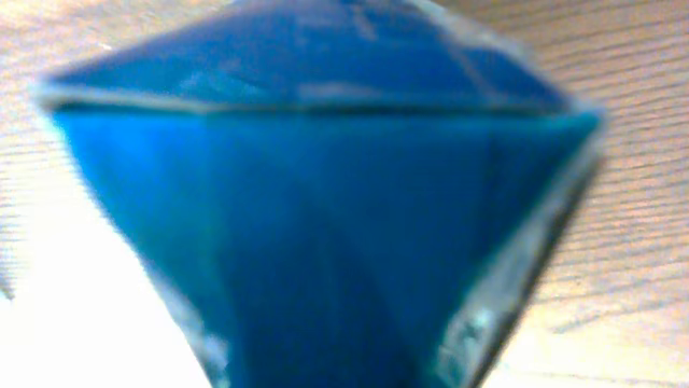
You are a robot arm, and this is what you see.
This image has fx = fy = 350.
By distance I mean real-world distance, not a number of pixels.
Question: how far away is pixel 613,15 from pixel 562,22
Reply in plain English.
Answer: Pixel 562,22 and pixel 613,15 sit about 0.016 m from each other.

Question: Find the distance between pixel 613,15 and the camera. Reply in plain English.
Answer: The distance between the lens and pixel 613,15 is 0.115 m.

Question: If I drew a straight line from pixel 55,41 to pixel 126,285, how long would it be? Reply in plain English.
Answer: The actual distance between pixel 55,41 and pixel 126,285 is close to 0.132 m.

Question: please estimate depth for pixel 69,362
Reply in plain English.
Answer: Relative to the camera, pixel 69,362 sits at a depth of 0.249 m.

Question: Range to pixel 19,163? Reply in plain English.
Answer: The camera sees pixel 19,163 at a depth of 0.167 m.

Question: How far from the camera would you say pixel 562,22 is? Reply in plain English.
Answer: Pixel 562,22 lies at roughly 0.117 m from the camera.

